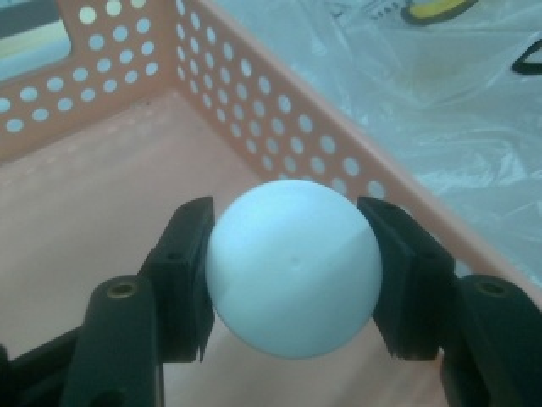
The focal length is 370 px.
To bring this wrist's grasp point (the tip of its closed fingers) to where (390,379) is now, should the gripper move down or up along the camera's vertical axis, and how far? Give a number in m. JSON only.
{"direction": "down", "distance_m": 0.082}

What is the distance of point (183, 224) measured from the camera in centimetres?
8.3

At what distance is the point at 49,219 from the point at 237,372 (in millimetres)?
134

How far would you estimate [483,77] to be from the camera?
316 mm

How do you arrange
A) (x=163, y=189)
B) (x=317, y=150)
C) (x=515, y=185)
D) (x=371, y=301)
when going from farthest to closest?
(x=515, y=185)
(x=163, y=189)
(x=317, y=150)
(x=371, y=301)

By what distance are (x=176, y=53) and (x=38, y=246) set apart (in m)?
0.14

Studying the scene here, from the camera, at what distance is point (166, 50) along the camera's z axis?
23.7 cm

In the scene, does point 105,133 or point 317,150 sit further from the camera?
point 105,133

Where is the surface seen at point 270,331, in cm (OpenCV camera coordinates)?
(0.0, 2.5, 7.1)

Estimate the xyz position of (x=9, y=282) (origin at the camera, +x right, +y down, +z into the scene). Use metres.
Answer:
(-0.136, 0.041, 0.183)

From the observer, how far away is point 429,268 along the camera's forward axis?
0.07 meters

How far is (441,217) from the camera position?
5.68 inches

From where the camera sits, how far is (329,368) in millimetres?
189

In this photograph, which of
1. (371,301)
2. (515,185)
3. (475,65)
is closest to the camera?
(371,301)

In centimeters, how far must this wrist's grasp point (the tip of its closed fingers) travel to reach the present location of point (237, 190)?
12.0

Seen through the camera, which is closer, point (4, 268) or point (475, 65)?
point (4, 268)

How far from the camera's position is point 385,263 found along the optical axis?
79 millimetres

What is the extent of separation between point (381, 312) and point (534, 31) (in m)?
0.41

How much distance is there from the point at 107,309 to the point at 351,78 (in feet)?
0.89

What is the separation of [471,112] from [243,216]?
0.28 meters

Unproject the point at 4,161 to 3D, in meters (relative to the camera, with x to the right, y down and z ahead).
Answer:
(-0.162, -0.025, 0.213)

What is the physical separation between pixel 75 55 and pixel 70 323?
14.6cm

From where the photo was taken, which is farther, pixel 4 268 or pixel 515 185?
pixel 515 185

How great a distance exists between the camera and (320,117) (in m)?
0.17

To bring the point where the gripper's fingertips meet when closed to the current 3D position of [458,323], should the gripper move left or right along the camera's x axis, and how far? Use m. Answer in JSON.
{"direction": "right", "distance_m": 0.029}

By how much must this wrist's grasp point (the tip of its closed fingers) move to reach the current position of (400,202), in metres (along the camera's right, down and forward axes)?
(0.050, -0.008, 0.041)

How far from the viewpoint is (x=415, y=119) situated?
282 millimetres
